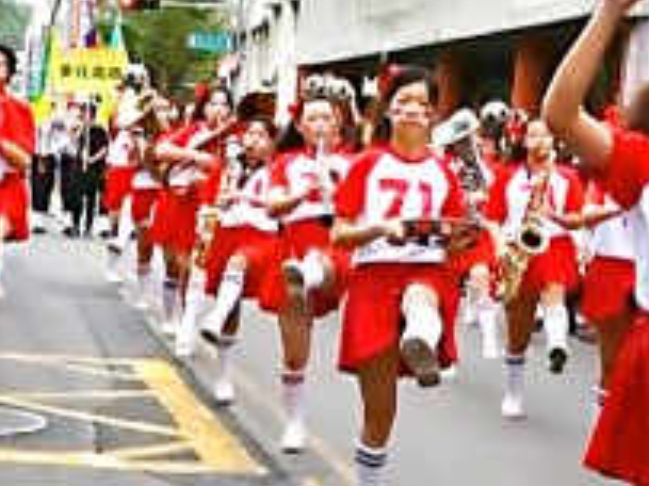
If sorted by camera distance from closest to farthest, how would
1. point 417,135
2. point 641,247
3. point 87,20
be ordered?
point 641,247 → point 417,135 → point 87,20

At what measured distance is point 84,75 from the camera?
1207 cm

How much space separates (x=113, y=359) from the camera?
10741 mm

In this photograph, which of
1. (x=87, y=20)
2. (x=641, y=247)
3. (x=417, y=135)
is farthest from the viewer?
(x=87, y=20)

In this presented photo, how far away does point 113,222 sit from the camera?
1578cm

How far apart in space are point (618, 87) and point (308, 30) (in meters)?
21.5

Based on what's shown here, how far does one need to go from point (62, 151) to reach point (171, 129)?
10265mm

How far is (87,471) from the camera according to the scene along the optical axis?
681 cm

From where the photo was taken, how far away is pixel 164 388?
956 centimetres

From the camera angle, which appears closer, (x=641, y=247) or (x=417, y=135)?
(x=641, y=247)

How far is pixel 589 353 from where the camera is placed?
12.6m

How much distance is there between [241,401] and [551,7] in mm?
4267

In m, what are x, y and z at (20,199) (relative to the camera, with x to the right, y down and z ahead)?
(-1.11, -0.16, 7.16)

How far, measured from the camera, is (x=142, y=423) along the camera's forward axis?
827 centimetres

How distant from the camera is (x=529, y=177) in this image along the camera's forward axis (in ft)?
30.8

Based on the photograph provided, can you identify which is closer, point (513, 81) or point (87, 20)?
point (513, 81)

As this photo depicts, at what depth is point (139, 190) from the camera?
1329 centimetres

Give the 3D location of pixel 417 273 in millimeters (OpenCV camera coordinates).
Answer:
(280, 92, 5855)

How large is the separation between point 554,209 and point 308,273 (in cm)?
251

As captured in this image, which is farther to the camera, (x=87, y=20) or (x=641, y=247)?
(x=87, y=20)

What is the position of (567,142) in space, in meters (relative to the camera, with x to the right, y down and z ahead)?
(0.42, -0.17, 3.33)

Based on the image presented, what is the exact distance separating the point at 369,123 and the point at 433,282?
553mm

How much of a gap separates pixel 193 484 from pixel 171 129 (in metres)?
4.91
